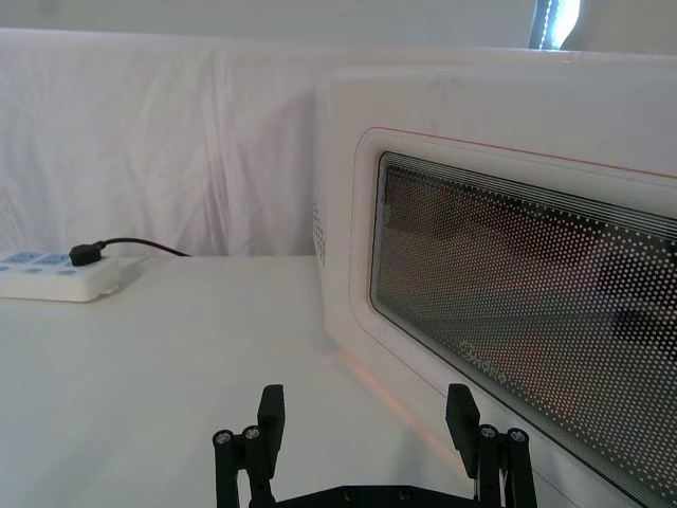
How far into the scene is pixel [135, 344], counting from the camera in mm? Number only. 401
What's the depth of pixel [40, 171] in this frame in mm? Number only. 613
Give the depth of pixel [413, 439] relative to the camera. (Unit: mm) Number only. 300
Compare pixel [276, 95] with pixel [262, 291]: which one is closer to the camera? pixel [262, 291]
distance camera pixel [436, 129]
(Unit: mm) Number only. 239
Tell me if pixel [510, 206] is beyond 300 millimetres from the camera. No.
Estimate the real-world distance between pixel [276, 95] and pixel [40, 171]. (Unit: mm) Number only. 366
